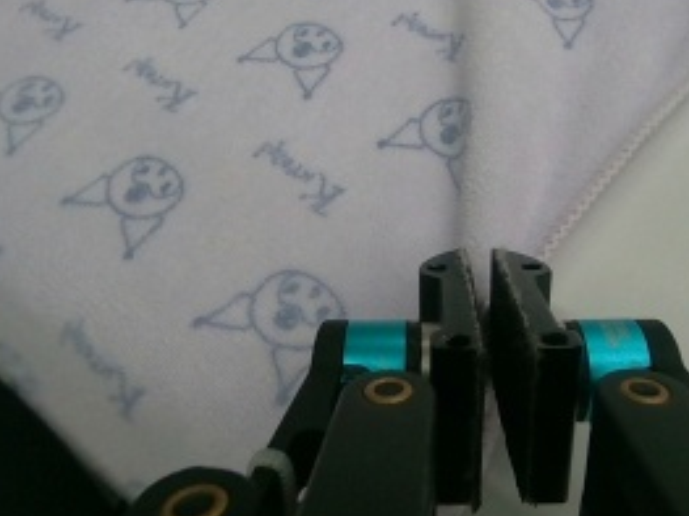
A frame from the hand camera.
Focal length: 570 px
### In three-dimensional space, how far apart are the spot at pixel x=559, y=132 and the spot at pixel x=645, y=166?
2.1 centimeters

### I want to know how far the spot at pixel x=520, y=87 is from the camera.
13.1 centimeters

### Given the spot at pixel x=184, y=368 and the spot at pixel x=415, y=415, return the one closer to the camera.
the spot at pixel x=415, y=415

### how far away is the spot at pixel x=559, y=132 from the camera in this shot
12.0 centimeters

